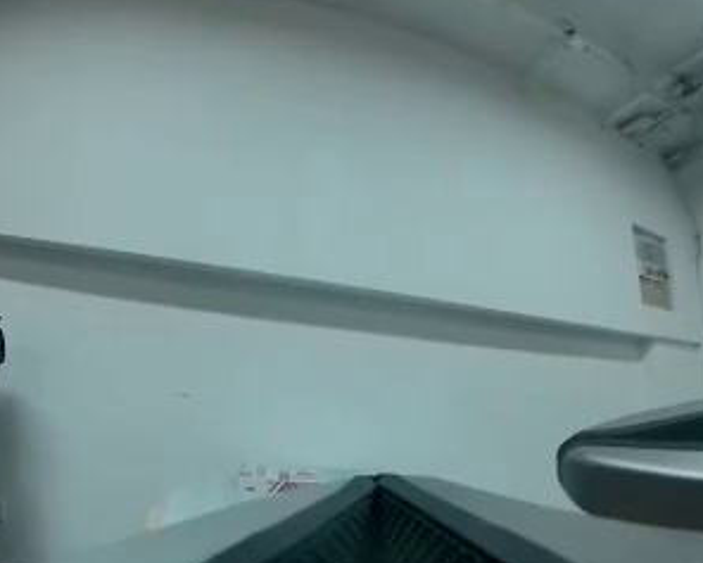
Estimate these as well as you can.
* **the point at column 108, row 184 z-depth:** 1.23 metres
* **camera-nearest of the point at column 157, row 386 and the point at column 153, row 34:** the point at column 157, row 386
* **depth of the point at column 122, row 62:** 1.36 metres
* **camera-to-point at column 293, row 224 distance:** 1.38 metres
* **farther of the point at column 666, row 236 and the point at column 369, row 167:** the point at column 666, row 236
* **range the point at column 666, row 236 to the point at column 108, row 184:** 3.34 metres
